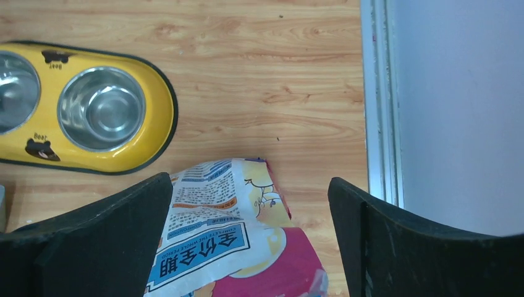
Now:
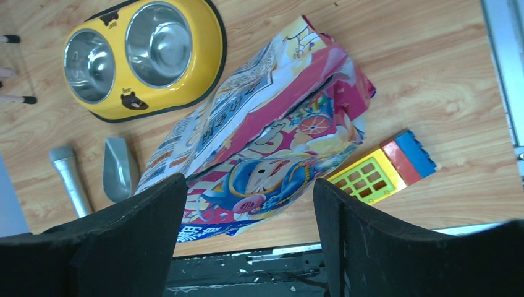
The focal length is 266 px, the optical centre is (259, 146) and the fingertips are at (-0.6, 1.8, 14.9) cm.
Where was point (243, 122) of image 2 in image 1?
[222, 283]
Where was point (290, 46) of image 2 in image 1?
[253, 192]
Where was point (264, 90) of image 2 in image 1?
[242, 253]
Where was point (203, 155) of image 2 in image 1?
[163, 294]
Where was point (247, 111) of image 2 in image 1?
[226, 272]
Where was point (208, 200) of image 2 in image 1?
out of view
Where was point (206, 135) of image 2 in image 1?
[165, 266]
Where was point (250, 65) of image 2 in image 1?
[201, 175]
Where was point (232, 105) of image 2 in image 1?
[201, 246]
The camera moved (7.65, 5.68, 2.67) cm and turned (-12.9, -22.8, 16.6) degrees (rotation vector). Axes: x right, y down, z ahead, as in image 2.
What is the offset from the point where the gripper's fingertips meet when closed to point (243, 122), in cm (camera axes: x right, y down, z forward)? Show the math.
In image 1: (222, 283)
Lens distortion: small
Corrected for the turn = (222, 283) rotated by (12.9, 22.8, -16.6) degrees = (359, 208)
Shift in x = 359 − 243 = 116 px
Pixels from centre = 359 − 259 = 100 px
Depth = (focal length × move right − pixels from centre × move ahead) / shift = (266 × 7.65 − 100 × 2.67) / 116 = (2034.9 − 267) / 116 = 1767.9 / 116 = 15.2 cm
Right of the camera = (x − centre x) × depth / focal length = (243 − 259) × 15.2 / 266 = -0.9 cm
Down from the camera = (y − centre y) × depth / focal length = (122 − 146) × 15.2 / 266 = -1.4 cm
Offset = (right, down, depth) − fingertips = (-0.9, -1.4, 15.2) − (-0.6, 1.8, 14.9) = (-0.3, -3.2, 0.3) cm
Between the fingers? no
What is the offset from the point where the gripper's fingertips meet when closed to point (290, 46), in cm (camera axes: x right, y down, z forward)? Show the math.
In image 1: (253, 192)
Lens distortion: small
Corrected for the turn = (253, 192) rotated by (12.9, 22.8, -16.6) degrees = (368, 116)
Shift in x = 368 − 290 = 78 px
Pixels from centre = 368 − 259 = 109 px
Depth = (focal length × move right − pixels from centre × move ahead) / shift = (266 × 7.65 − 109 × 2.67) / 78 = (2034.9 − 291.03) / 78 = 1743.87 / 78 = 22.4 cm
Right of the camera = (x − centre x) × depth / focal length = (290 − 259) × 22.4 / 266 = 2.6 cm
Down from the camera = (y − centre y) × depth / focal length = (46 − 146) × 22.4 / 266 = -8.4 cm
Offset = (right, down, depth) − fingertips = (2.6, -8.4, 22.4) − (-0.6, 1.8, 14.9) = (3.2, -10.2, 7.5) cm
Between the fingers? no
